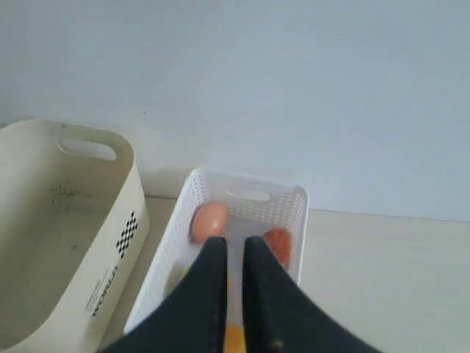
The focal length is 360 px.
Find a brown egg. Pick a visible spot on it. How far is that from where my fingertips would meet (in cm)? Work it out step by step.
Where the fingertips would meet: at (238, 264), depth ≈ 12.0 cm
Brown egg: at (211, 218), depth ≈ 45.6 cm
Forward = object depth - fingertip depth = 45.6 - 12.0 = 33.6 cm
Right of the fingertips ≈ -3.0 cm
Down from the fingertips ≈ 3.7 cm
Distance = √(forward² + right² + down²) = √(33.6² + (-3.0)² + 3.7²) = 33.9 cm
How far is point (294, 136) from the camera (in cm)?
40.0
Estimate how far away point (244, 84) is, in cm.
35.2
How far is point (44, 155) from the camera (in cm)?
46.0
